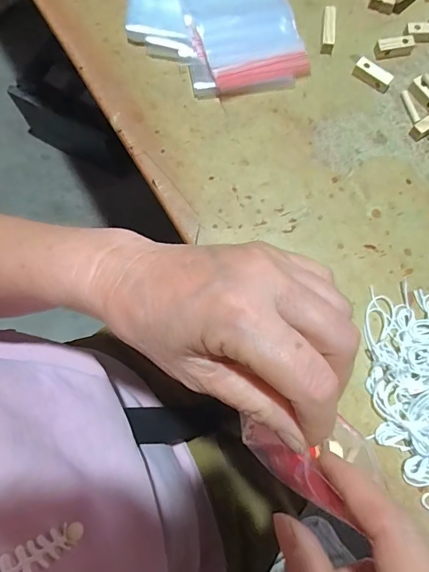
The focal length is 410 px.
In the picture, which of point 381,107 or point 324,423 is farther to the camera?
point 381,107

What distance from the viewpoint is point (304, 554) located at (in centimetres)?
15.7

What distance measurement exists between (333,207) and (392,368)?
0.412 feet

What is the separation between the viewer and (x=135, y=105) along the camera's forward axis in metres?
0.333

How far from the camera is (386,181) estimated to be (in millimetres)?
319

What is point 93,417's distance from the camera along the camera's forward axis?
0.297m

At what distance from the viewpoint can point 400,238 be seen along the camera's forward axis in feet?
1.009

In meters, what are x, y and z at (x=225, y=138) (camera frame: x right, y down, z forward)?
(0.009, -0.119, 0.329)

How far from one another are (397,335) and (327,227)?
9.3 centimetres

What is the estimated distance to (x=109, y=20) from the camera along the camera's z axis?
1.160ft

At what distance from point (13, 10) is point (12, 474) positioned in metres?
1.392

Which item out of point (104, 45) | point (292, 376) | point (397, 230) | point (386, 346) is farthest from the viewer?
point (104, 45)

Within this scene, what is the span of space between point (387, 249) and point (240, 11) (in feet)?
0.751

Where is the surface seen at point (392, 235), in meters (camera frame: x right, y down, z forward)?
(0.135, -0.038, 0.308)

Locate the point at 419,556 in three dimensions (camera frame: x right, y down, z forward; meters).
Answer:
(0.069, 0.091, 0.137)

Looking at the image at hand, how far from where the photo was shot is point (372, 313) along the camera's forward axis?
294mm

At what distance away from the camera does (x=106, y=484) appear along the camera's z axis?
0.275 meters

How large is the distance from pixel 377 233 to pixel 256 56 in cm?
17.6

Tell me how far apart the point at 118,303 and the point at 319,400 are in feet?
0.325

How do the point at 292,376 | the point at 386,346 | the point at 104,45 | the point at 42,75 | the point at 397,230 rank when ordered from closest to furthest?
the point at 292,376, the point at 386,346, the point at 397,230, the point at 104,45, the point at 42,75

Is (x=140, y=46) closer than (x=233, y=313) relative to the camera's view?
No

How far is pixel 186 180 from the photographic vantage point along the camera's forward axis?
12.38 inches
